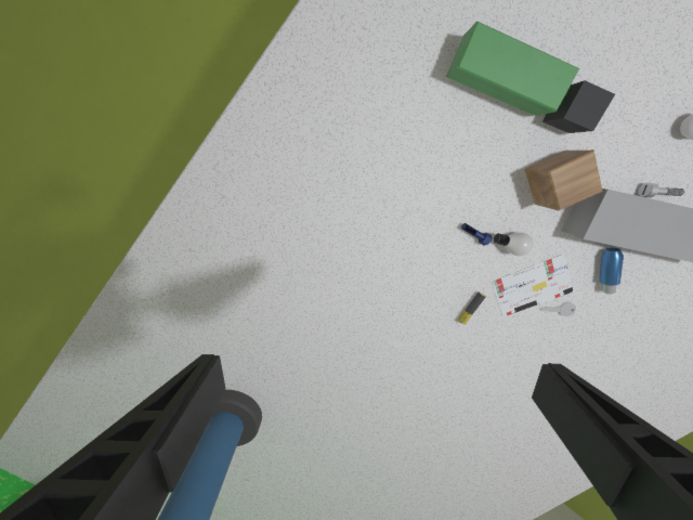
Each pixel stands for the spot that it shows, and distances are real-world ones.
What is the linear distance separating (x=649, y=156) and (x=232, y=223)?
0.45 metres

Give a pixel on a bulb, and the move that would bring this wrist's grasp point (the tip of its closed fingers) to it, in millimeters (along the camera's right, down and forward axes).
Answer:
(515, 243), offset (170, -56, 216)

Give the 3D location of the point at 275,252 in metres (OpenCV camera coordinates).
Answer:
(-0.083, -0.008, 0.342)

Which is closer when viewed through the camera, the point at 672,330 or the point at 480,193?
the point at 480,193

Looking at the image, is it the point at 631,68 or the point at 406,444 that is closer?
the point at 631,68

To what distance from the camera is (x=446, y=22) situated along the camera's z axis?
26.5cm

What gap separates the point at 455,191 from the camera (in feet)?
1.04

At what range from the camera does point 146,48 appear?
1036 mm

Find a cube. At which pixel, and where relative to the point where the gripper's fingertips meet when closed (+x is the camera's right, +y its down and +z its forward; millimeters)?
(564, 179), offset (192, -113, 174)

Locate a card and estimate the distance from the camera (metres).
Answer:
[533, 285], 0.351 metres

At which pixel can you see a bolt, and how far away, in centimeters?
(478, 234), 32.1 centimeters

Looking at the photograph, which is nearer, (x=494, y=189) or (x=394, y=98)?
(x=394, y=98)

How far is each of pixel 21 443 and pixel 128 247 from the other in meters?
1.01

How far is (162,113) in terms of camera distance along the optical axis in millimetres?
1107

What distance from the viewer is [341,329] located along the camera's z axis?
0.38 meters

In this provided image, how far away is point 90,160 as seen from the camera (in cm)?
116.9

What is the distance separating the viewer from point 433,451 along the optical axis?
1.472 feet

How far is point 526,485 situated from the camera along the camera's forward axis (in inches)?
18.60

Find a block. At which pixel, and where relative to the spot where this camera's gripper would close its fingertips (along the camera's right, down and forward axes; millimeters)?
(511,70), offset (130, -199, 152)

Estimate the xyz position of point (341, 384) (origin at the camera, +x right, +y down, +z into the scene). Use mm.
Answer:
(-7, 173, 407)

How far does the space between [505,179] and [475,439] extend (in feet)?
1.24

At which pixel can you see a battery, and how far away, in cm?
(471,308), 35.3 cm

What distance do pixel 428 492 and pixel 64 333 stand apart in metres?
1.81
